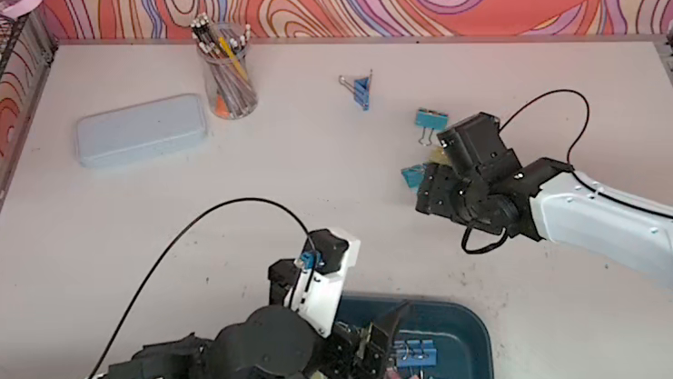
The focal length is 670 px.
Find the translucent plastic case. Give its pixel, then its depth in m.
(142, 130), 1.086 m
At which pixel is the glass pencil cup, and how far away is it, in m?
(231, 75), 1.054 m
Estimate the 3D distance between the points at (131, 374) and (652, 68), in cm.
103.7
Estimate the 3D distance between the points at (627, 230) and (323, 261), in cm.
25.8
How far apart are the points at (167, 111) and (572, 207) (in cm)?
70.3
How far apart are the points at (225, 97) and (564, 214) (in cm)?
61.6
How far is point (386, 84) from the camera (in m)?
1.18
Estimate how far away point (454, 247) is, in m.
0.96
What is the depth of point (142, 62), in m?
1.26
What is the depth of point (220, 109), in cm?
110.6
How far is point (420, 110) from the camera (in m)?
1.11
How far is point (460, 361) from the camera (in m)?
0.86
